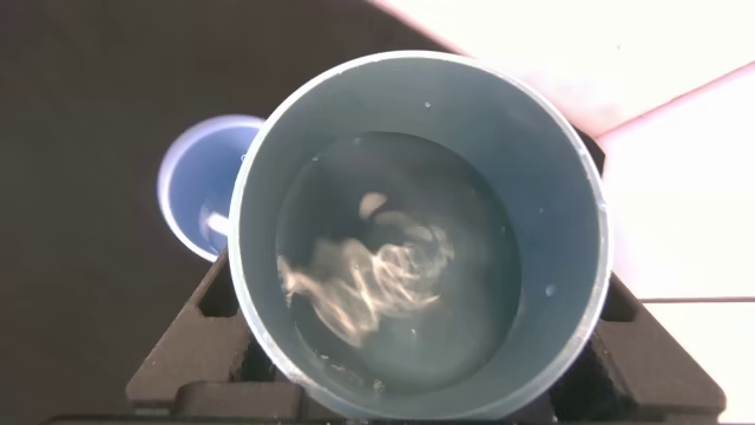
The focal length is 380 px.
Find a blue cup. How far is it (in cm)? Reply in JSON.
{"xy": [203, 158], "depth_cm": 21.5}
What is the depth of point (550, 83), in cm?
41.6
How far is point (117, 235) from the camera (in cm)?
26.3
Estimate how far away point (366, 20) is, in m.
0.38
